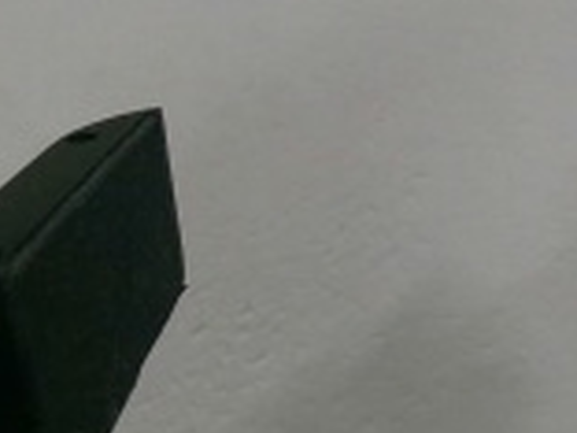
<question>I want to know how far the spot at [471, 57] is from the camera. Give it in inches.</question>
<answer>6.5in</answer>
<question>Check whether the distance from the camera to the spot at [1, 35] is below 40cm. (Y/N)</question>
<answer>Y</answer>
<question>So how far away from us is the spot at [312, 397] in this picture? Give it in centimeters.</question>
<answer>14.2cm</answer>
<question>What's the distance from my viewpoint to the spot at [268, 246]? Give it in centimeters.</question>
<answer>15.6cm</answer>
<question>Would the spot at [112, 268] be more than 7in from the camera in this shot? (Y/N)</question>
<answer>N</answer>
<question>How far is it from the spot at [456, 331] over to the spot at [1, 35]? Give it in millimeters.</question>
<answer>122mm</answer>
